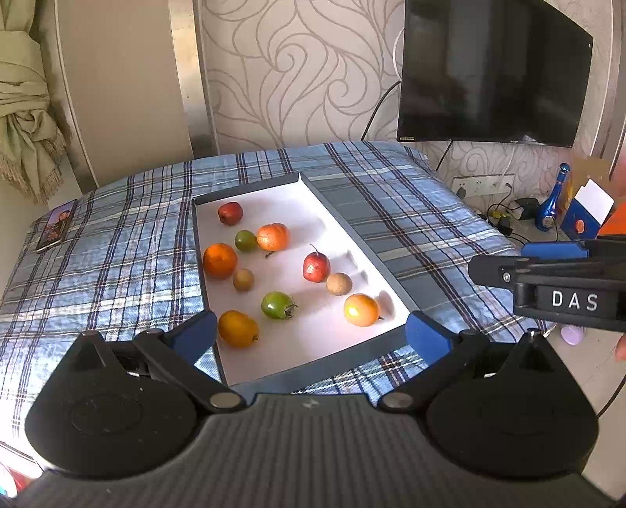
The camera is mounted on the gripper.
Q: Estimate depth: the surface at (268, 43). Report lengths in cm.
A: Approximately 54.7 cm
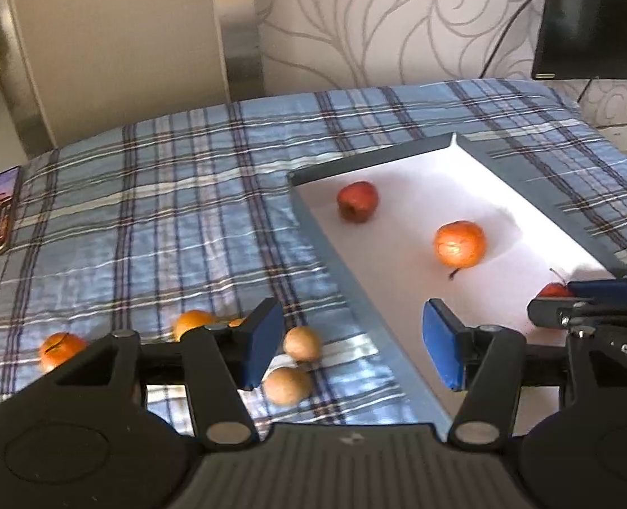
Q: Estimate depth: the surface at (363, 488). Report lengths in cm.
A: Approximately 5.1 cm
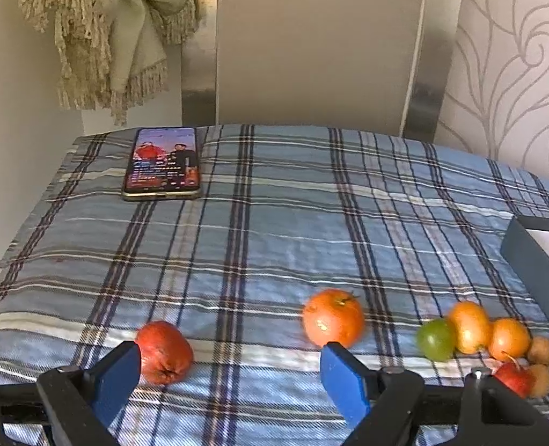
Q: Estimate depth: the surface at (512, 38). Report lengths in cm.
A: Approximately 53.8 cm
